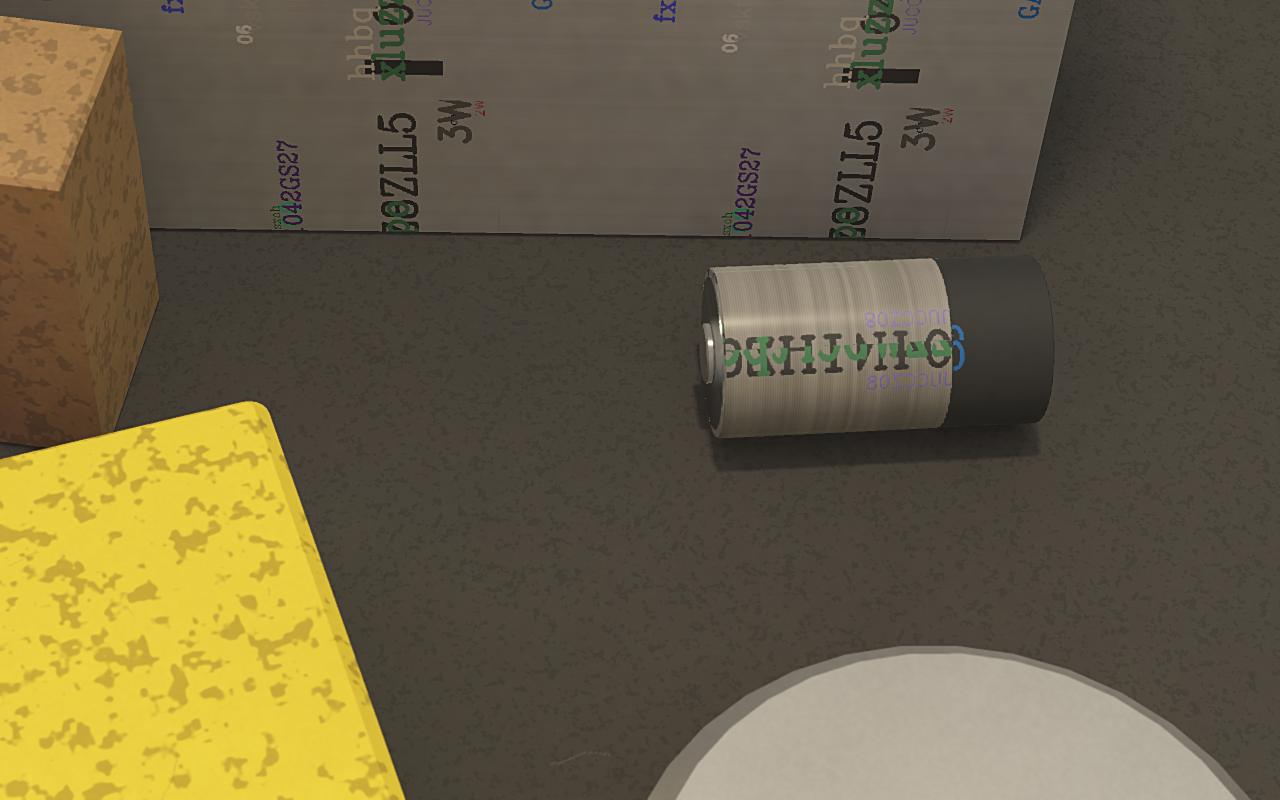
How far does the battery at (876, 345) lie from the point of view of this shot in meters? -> 0.38 m
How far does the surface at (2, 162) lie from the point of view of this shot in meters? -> 0.35 m
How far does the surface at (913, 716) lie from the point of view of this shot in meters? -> 0.32 m
